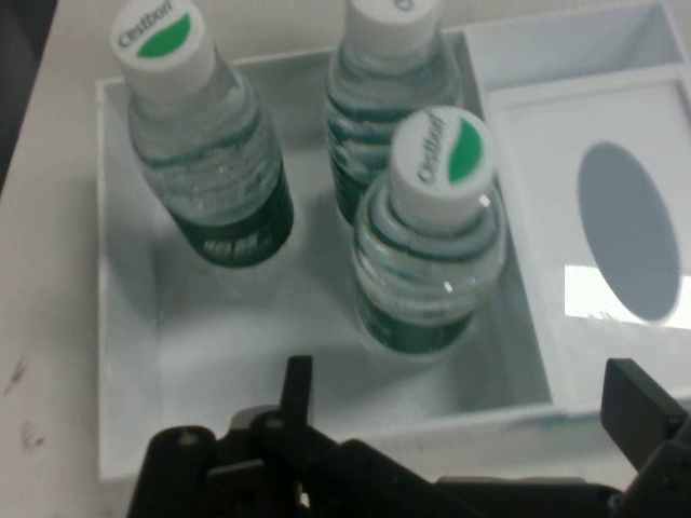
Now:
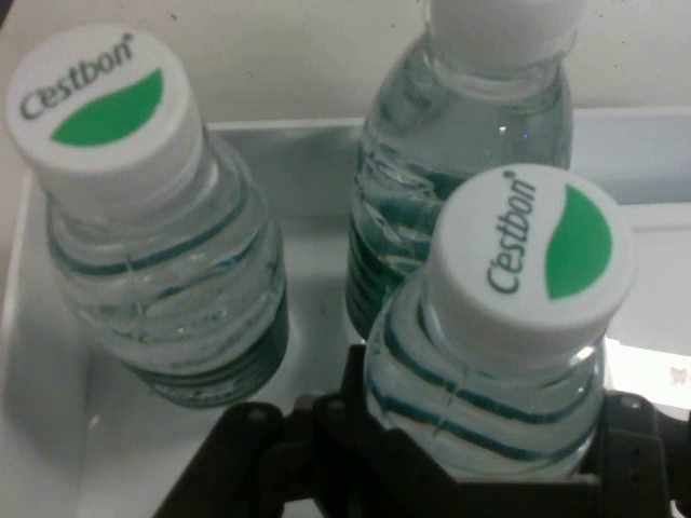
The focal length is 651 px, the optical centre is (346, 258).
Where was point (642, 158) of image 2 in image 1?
[549, 50]
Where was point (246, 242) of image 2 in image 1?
[248, 121]
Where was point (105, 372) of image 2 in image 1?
[166, 259]
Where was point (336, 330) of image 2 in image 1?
[332, 213]
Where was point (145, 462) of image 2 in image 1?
[203, 317]
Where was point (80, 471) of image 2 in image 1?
[158, 324]
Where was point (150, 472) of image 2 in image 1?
[208, 323]
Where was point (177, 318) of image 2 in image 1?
[211, 176]
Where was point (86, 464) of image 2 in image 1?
[162, 321]
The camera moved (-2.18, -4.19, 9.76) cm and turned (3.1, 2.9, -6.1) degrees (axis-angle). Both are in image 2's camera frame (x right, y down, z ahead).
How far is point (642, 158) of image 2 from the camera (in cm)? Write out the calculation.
Match in image 1: (549, 50)
Lens distortion: small
Without the rotation = (549, 50) rotated by (-3.1, -2.9, 6.1) degrees = (529, 111)
Disparity in x = 529 - 642 = -113 px
Pixels from centre = 529 - 346 = 183 px
Depth = (focal length × move right - pixels from centre × move ahead) / disparity = (651 × (-2.18) - 183 × 9.76) / (-113) = (-1419.18 - 1786.08) / (-113) = -3205.26 / (-113) = 28.4 cm
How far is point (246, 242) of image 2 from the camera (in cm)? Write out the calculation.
Match in image 1: (248, 121)
Lens distortion: small
Without the rotation = (248, 121) rotated by (-3.1, -2.9, 6.1) degrees = (229, 145)
Disparity in y = 145 - 242 = -97 px
Pixels from centre = 145 - 258 = -113 px
Depth = (focal length × move down - pixels from centre × move ahead) / disparity = (651 × (-4.19) - (-113) × 9.76) / (-97) = (-2727.69 - (-1102.88)) / (-97) = -1624.81 / (-97) = 16.8 cm
